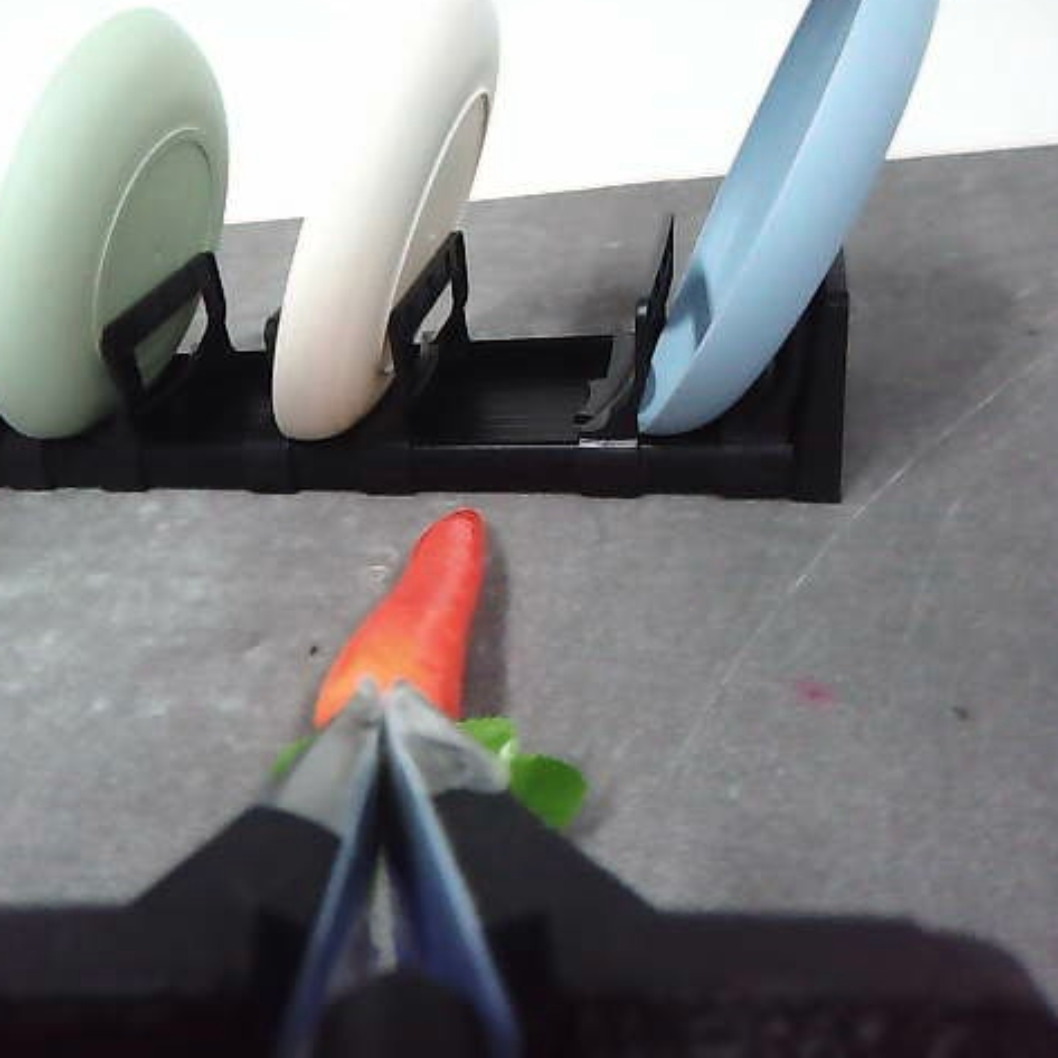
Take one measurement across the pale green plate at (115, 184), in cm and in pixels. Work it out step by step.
Real span ≈ 17.7 cm
Opposite edges: (4, 418), (191, 44)
Span in the image = sqrt((191 - 4)^2 + (418 - 44)^2) = 418 px
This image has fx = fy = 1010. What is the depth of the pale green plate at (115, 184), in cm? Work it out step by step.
Distance from the camera = focal length * real span / span in the image = 1010 * 17.7 / 418 = 42.8 cm
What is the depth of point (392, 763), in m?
0.112
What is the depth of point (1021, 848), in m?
0.238
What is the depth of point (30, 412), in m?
0.441
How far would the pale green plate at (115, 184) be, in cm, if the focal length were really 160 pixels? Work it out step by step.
Distance from the camera = focal length * real span / span in the image = 160 * 17.7 / 418 = 6.8 cm
